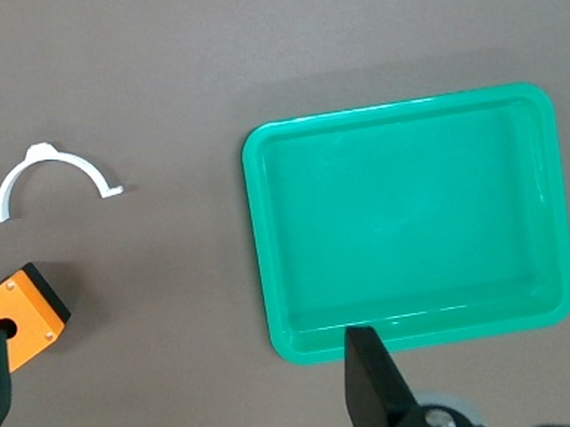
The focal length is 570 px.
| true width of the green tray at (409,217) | 33.1 cm |
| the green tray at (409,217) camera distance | 62.9 cm |
